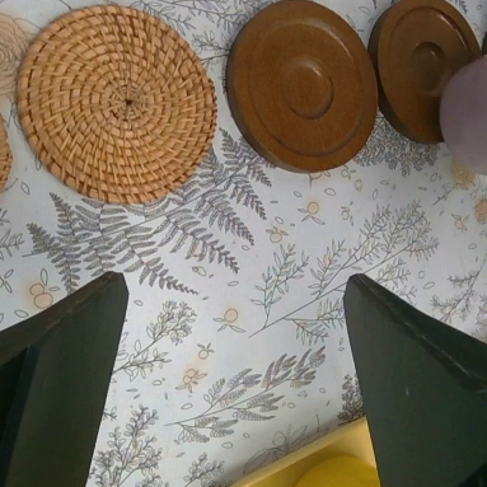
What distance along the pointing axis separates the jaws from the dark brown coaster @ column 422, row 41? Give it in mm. 250
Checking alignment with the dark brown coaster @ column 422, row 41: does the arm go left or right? right
